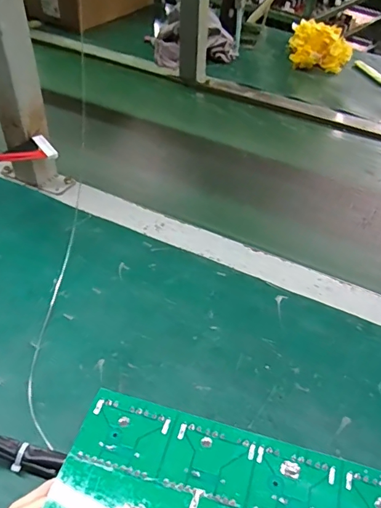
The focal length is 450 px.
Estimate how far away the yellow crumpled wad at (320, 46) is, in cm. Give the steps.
Endpoints: (287, 47), (352, 47)
Real size: about 14.7 cm
Size in the image = 352 - 287 = 65 px
Distance from the camera = focal length * real size / size in the image = 450 * 14.7 / 65 = 101.8 cm
